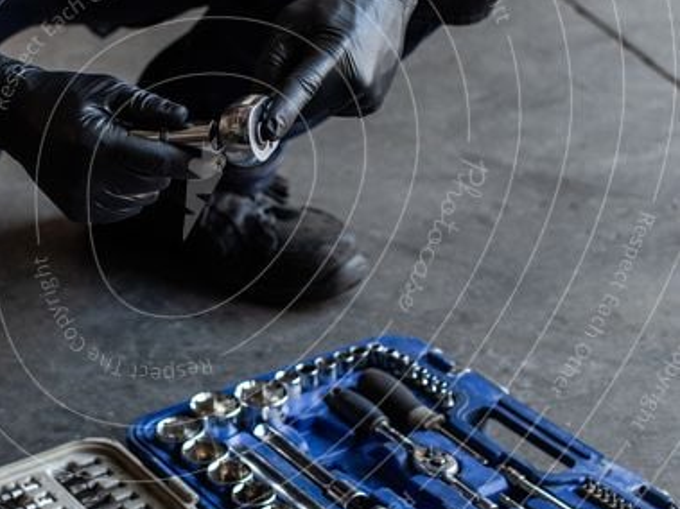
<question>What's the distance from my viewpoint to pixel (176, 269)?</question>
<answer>Close to 2.406 meters.</answer>
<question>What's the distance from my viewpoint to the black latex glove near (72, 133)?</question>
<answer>Close to 1.978 meters.</answer>
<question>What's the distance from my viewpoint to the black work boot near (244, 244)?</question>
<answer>Close to 2.359 meters.</answer>
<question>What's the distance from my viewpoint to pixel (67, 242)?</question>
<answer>Close to 2.452 meters.</answer>
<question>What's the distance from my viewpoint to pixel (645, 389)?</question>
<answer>Close to 2.188 meters.</answer>
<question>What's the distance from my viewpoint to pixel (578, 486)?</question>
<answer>Close to 2.025 meters.</answer>
